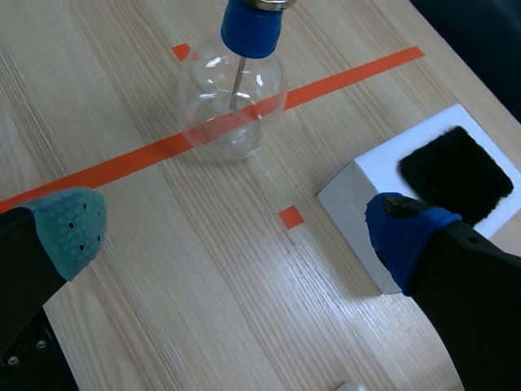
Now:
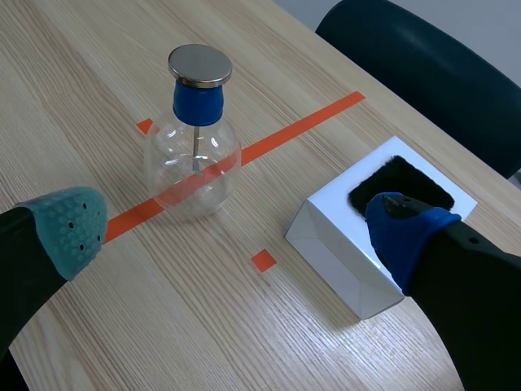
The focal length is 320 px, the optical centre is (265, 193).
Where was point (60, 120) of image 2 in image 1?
[88, 31]
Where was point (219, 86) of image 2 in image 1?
[280, 11]
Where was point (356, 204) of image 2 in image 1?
[406, 174]
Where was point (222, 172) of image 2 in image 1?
[259, 116]
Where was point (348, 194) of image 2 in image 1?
[399, 161]
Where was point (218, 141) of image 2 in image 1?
[264, 79]
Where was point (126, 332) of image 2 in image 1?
[143, 270]
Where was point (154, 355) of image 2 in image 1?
[169, 297]
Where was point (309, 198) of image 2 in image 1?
[356, 159]
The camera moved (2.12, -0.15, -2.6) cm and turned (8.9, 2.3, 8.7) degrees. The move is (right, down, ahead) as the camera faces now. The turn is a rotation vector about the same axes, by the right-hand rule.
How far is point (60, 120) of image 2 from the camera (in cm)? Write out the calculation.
Same point in image 1: (88, 31)
Lens distortion: small
Corrected for the turn = (88, 31) rotated by (-8.9, -2.3, -8.7) degrees = (63, 114)
Disparity in y = 114 − 120 = -6 px, too small to triangulate
Estimated depth ≈ 36.6 cm
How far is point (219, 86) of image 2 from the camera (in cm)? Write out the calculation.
Same point in image 1: (280, 11)
Lens distortion: small
Corrected for the turn = (280, 11) rotated by (-8.9, -2.3, -8.7) degrees = (244, 72)
Disparity in x = 244 − 219 = 25 px
Pixels from centre = 244 − 265 = -21 px
Depth = (focal length × move right − pixels from centre × move ahead) ÷ disparity = (320 × 2.12 − (-21) × (-2.6)) ÷ 25 = (678.4 − 54.6) ÷ 25 = 623.8 ÷ 25 = 25.0 cm
